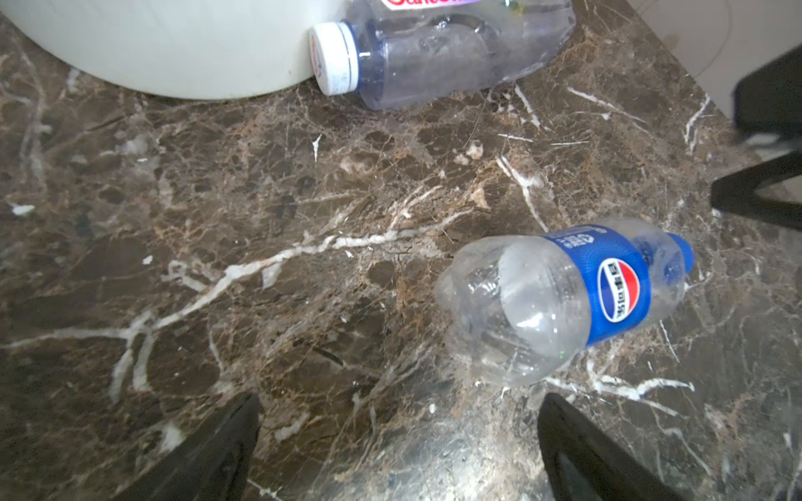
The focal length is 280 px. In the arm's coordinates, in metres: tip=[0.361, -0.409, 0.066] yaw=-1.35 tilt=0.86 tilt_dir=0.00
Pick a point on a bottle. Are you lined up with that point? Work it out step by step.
Bottle: at (572, 284)
Spot straight below the gripper: (371, 397)
Error right in the image: about 0.074 m
Error up in the image: about 0.043 m
Image right, in the arm's axes = (cos(yaw), sin(yaw)) = (cos(-1.35), sin(-1.35)) = (0.219, -0.976)
Image up, in the arm's axes = (-sin(yaw), cos(yaw)) = (0.976, 0.219)
Move = error right * image right + error up * image up = 0.074 * (0.219, -0.976) + 0.043 * (0.976, 0.219) = (0.058, -0.063) m
New position = tip + move = (0.361, -0.409) + (0.058, -0.063) = (0.419, -0.472) m
Length of the move = sqrt(0.058^2 + (-0.063)^2) = 0.086 m
Lined up (within 0.02 m)? 0.086 >= 0.02, so no
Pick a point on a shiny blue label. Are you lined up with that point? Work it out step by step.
Shiny blue label: at (608, 259)
Spot straight below the gripper: (371, 397)
Error right in the image: about 0.096 m
Error up in the image: about 0.054 m
Image right, in the arm's axes = (cos(yaw), sin(yaw)) = (cos(-1.35), sin(-1.35)) = (0.219, -0.976)
Image up, in the arm's axes = (-sin(yaw), cos(yaw)) = (0.976, 0.219)
Move = error right * image right + error up * image up = 0.096 * (0.219, -0.976) + 0.054 * (0.976, 0.219) = (0.074, -0.082) m
New position = tip + move = (0.361, -0.409) + (0.074, -0.082) = (0.435, -0.491) m
Length of the move = sqrt(0.074^2 + (-0.082)^2) = 0.110 m
Lined up (within 0.02 m)? 0.110 >= 0.02, so no
